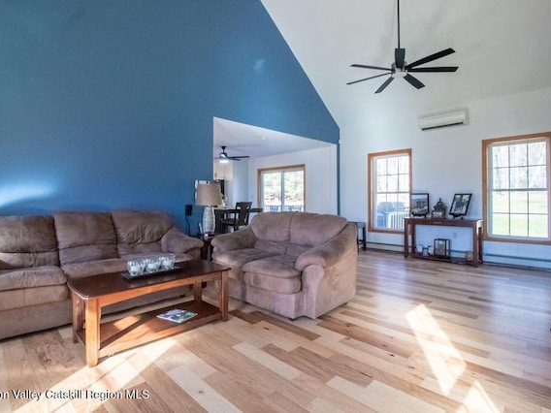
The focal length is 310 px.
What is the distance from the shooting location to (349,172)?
732cm

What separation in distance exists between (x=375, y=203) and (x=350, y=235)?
156 inches

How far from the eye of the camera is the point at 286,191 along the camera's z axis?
28.8 ft

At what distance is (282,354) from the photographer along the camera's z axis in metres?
2.24

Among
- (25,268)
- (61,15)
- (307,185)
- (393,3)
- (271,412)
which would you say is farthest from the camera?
(307,185)

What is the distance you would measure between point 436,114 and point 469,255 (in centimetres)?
269

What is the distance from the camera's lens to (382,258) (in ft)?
19.2

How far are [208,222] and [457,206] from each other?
4363 millimetres

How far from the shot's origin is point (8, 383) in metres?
1.91

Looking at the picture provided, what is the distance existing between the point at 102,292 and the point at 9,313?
103 centimetres

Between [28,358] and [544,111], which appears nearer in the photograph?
[28,358]

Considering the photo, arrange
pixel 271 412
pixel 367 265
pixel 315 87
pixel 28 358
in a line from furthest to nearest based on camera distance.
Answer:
pixel 315 87 > pixel 367 265 > pixel 28 358 > pixel 271 412

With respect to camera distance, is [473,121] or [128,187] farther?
[473,121]

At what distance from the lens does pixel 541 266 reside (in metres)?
4.92

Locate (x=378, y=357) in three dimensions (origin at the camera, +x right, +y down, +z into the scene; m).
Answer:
(0.73, 1.07, 2.20)

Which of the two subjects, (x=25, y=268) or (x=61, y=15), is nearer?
(x=25, y=268)

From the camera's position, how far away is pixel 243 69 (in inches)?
206

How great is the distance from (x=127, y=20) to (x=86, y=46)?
66 cm

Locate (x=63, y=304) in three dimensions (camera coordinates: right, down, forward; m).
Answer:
(-1.85, 0.86, 2.73)

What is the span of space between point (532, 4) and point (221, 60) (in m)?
4.22

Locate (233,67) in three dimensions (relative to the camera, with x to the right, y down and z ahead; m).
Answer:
(-0.69, -2.28, 5.10)

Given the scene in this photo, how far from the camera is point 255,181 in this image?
949cm

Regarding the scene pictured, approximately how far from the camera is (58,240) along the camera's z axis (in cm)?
325
